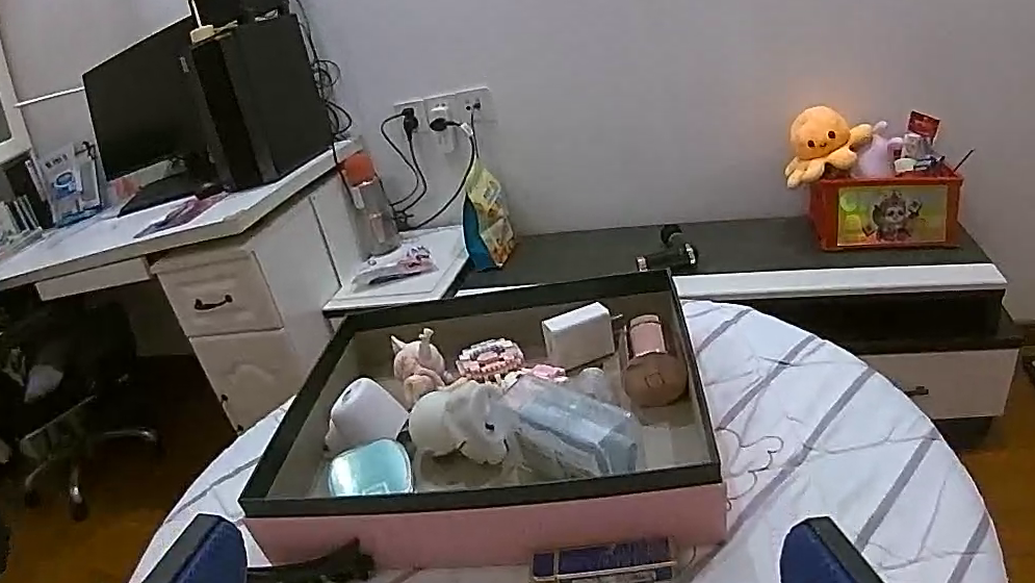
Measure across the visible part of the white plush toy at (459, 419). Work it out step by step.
Physical size ≈ 4.7 cm
Edges: (454, 452), (466, 380)
Apparent size = √((466 − 454)² + (452 − 380)²) = 73 px
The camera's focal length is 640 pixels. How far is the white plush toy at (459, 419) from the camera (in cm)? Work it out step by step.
Depth = focal length × physical size ÷ apparent size = 640 × 4.7 ÷ 73 = 41.2 cm
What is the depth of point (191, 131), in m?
1.505
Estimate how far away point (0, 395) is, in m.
1.448
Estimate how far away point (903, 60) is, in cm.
114.3
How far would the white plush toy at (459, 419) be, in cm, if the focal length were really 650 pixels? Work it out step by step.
Depth = focal length × physical size ÷ apparent size = 650 × 4.7 ÷ 73 = 41.8 cm
